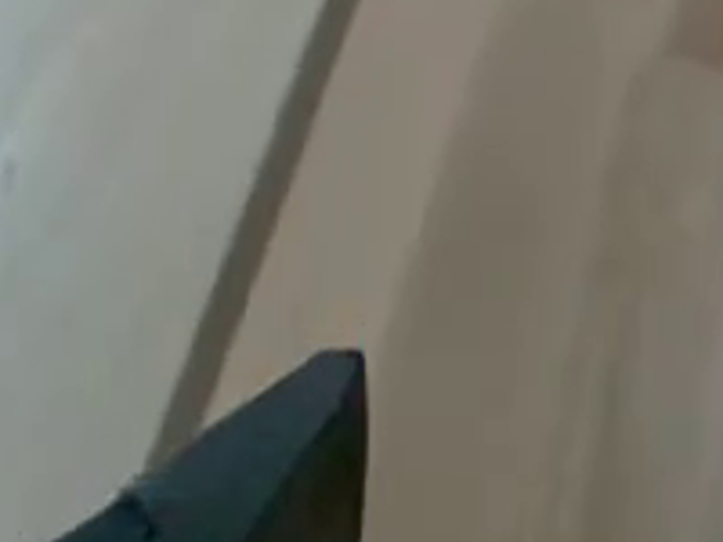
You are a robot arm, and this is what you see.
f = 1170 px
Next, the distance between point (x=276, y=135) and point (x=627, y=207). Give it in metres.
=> About 0.163 metres
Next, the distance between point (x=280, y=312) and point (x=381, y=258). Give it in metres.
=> About 0.031 metres
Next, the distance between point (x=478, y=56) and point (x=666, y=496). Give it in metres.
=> About 0.136 metres
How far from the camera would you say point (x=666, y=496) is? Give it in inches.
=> About 11.1 inches
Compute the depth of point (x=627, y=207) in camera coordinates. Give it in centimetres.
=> About 31.0 centimetres
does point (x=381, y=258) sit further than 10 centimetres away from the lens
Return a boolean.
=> True
